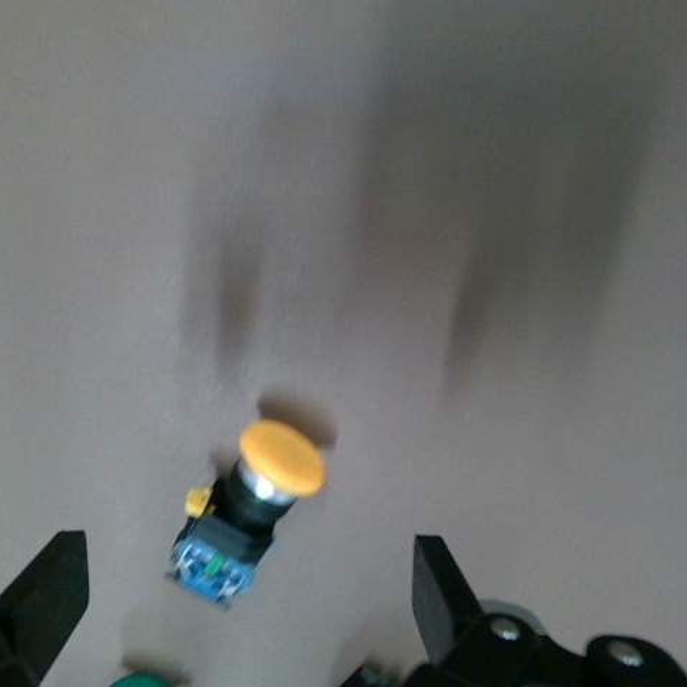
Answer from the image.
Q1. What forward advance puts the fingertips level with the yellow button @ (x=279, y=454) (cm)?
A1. 5.4 centimeters.

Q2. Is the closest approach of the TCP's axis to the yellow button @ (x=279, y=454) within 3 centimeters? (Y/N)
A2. Y.

